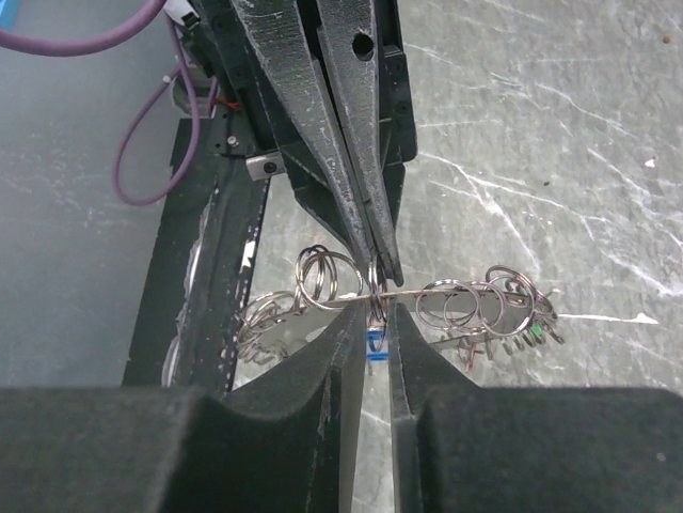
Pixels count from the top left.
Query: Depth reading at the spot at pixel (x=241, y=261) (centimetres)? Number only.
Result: 53.8
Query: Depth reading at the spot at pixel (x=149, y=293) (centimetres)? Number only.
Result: 54.2
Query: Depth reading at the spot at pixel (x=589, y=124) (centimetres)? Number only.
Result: 50.9
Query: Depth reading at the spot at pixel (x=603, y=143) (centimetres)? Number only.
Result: 49.9
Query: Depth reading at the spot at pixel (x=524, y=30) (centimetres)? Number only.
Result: 55.9
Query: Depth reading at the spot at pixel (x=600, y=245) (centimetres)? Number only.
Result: 47.0
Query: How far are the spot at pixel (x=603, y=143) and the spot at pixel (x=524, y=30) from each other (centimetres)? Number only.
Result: 18.1
